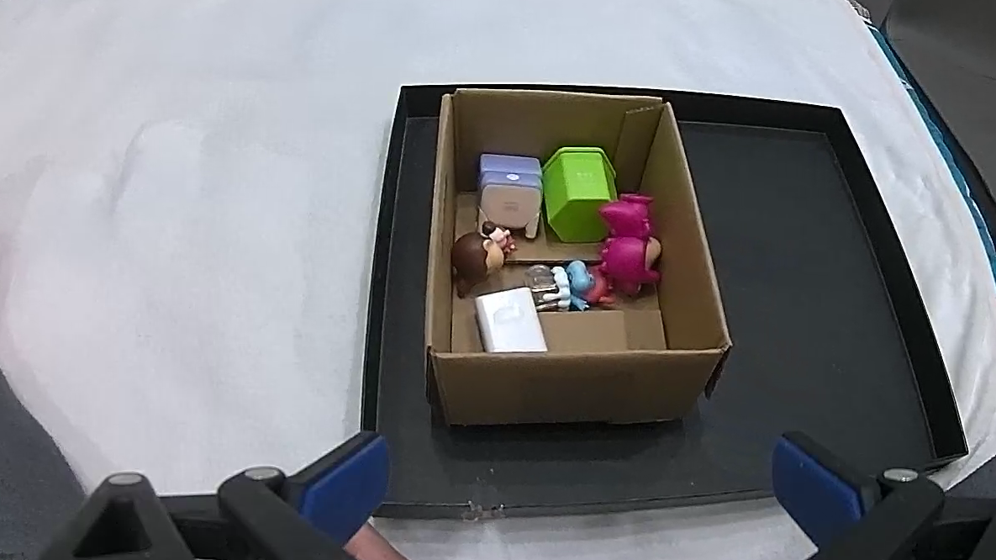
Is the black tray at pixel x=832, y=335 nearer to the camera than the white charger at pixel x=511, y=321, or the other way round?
The nearer one is the white charger.
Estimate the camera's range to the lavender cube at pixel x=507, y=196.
About 42.7 centimeters from the camera.
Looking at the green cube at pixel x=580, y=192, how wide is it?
Roughly 5.3 centimeters.
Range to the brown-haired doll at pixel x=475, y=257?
It's about 40.7 centimeters away.
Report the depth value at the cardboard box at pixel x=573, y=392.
I'd say 34.1 centimeters.
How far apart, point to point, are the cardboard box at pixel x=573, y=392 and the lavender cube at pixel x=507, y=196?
~15.6 centimeters
